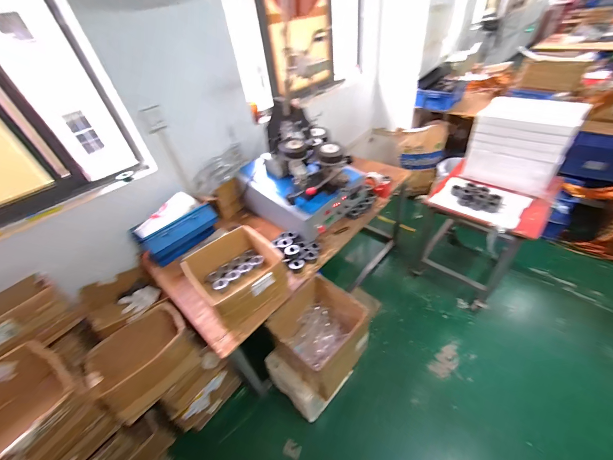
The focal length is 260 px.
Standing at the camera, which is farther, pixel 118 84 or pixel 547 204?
pixel 547 204

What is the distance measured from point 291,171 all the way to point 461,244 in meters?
1.455

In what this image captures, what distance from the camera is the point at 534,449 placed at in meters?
1.096

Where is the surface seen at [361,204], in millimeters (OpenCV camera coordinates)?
(309, -144, 1434)

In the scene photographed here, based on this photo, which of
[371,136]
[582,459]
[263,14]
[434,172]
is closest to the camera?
[582,459]

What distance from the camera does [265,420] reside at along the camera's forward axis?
130.8 centimetres

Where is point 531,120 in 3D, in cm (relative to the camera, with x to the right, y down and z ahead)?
(107.2, -52.4, 123.0)

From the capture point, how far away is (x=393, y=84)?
2203mm

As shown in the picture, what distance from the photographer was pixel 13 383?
0.811 m

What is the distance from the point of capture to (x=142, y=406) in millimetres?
914

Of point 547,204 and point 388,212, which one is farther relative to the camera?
point 388,212

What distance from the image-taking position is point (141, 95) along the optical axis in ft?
3.804

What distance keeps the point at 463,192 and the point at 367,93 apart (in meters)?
1.503

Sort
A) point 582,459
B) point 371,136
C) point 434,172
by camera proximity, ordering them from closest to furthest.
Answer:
1. point 582,459
2. point 434,172
3. point 371,136

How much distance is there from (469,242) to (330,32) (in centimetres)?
189.8

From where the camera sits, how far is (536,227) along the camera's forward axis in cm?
117.5

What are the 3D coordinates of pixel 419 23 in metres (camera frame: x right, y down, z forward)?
(0.820, -1.495, 1.864)

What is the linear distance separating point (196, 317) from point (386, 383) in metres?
1.071

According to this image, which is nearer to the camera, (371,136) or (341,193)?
(341,193)

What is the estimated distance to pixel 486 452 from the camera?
112.6cm

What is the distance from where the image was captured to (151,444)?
102.4 centimetres

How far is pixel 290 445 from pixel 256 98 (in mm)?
2180

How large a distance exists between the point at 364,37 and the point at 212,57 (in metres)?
1.333
